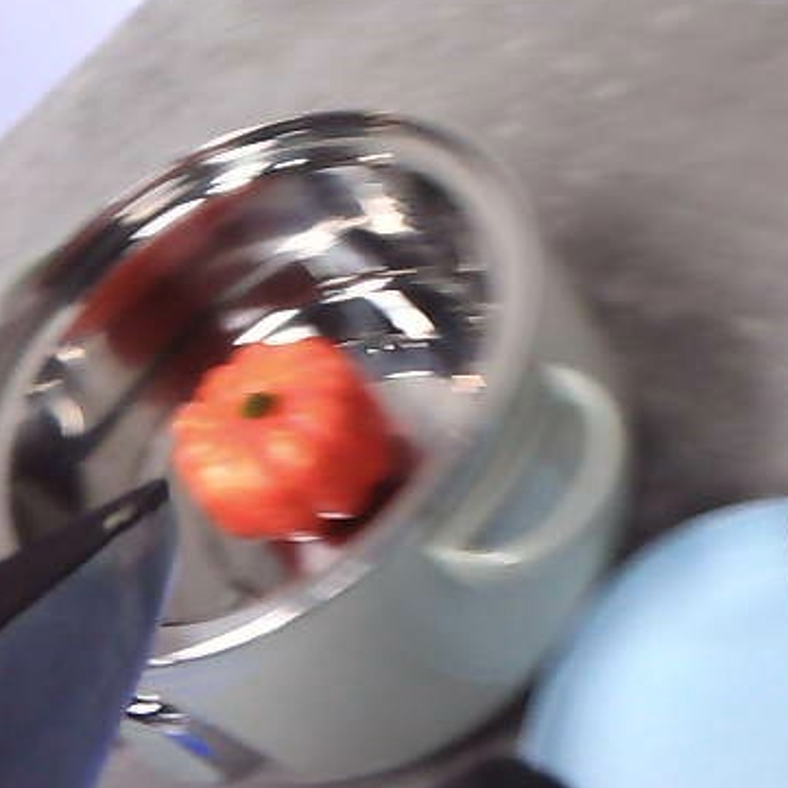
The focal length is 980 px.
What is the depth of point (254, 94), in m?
0.708
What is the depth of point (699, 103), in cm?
53.4
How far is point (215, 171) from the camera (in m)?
0.422
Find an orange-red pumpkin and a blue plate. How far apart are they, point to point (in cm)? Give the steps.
Orange-red pumpkin: pixel (284, 433), depth ≈ 35.6 cm
Blue plate: pixel (710, 714), depth ≈ 34.5 cm
Difference across the image ≈ 18.0 cm
Depth difference = 35.6 − 34.5 = 1.1 cm
Distance = √(difference across the image² + depth difference²) = √(18.0² + 1.1²) = 18.0 cm
